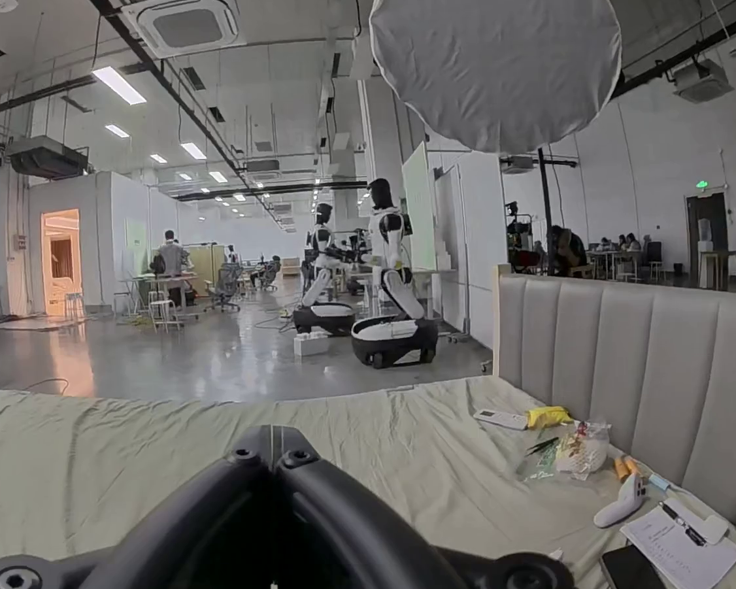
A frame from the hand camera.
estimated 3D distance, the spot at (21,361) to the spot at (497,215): 16.4 ft
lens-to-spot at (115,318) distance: 18.5 ft
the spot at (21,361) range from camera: 9.2 ft
